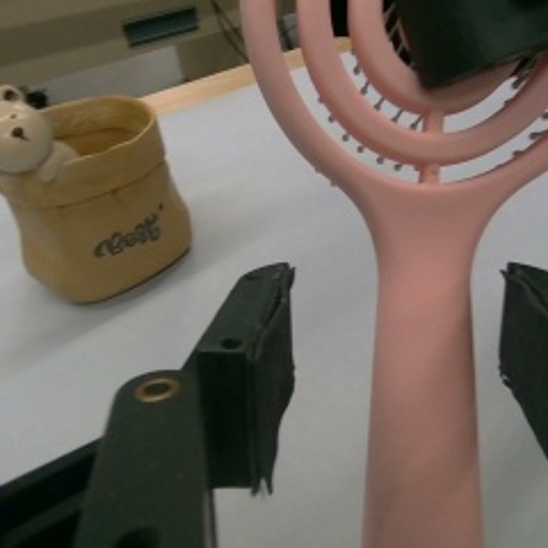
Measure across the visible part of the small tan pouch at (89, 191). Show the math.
Actual size ≈ 10.0 cm
Opposite edges: (60, 106), (123, 290)
Size in pixels = √((123 - 60)² + (290 - 106)²) = 194 px
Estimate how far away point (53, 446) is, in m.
0.198
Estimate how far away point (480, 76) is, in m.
0.092
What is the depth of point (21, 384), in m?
0.220
